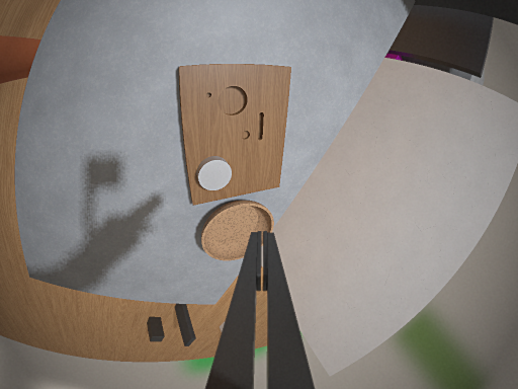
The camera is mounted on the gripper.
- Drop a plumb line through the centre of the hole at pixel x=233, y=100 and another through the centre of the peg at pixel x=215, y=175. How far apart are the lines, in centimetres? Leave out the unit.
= 11
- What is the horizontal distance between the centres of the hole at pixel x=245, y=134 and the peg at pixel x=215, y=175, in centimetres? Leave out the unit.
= 8
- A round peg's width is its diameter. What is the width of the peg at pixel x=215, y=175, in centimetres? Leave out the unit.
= 5
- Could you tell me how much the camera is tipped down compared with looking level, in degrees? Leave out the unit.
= 48
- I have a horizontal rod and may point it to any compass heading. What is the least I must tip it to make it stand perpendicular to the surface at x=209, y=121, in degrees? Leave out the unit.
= 90
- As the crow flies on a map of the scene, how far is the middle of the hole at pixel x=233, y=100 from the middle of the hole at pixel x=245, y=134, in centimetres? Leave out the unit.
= 6
